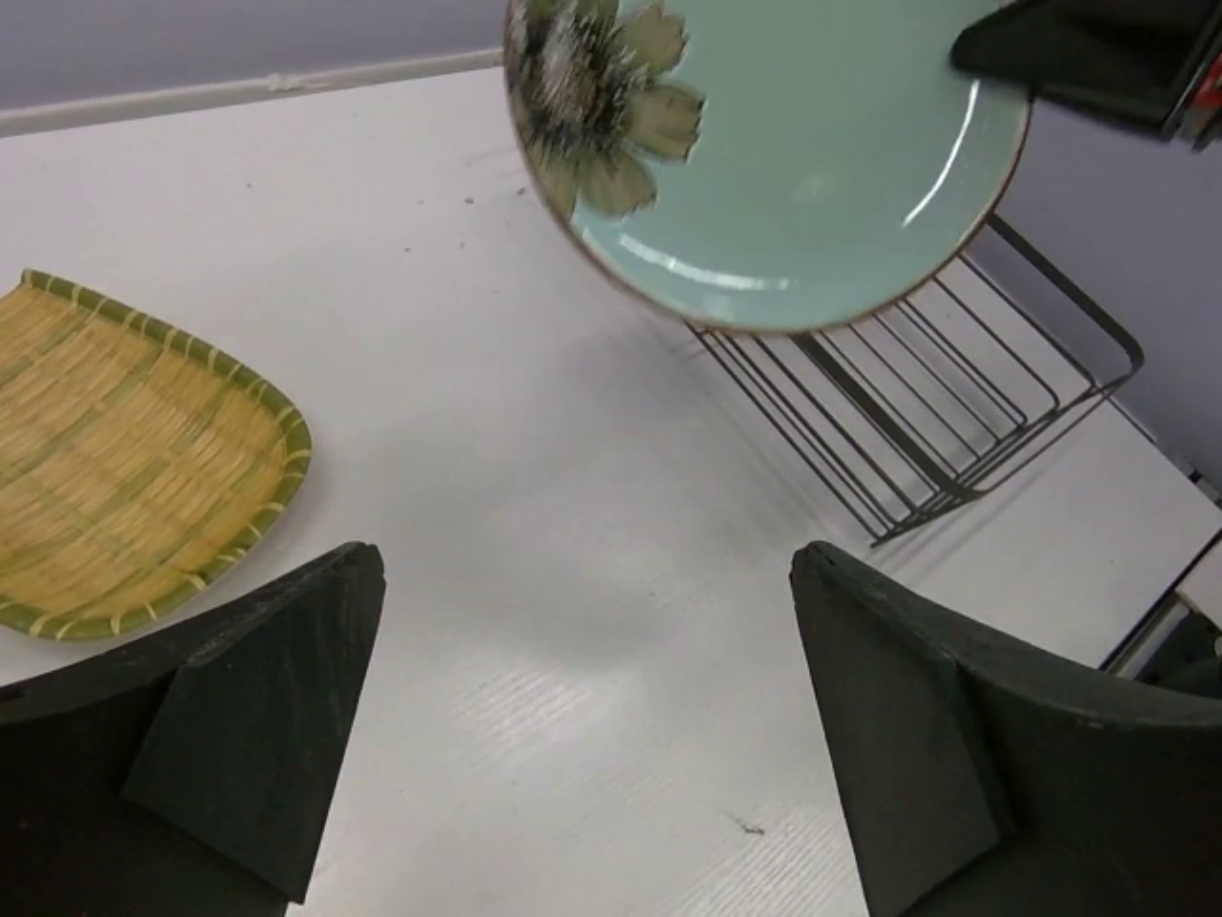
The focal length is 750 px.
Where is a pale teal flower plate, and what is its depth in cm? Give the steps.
Position in the image: (770, 163)
Endpoints: (529, 166), (1014, 166)
Size in pixels = 1014 - 529 = 485 px
Physical size: about 18.0 cm
Depth = focal length * physical size / size in pixels = 750 * 18.0 / 485 = 27.8 cm
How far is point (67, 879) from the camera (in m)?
0.067
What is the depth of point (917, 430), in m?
0.583
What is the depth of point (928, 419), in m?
0.594
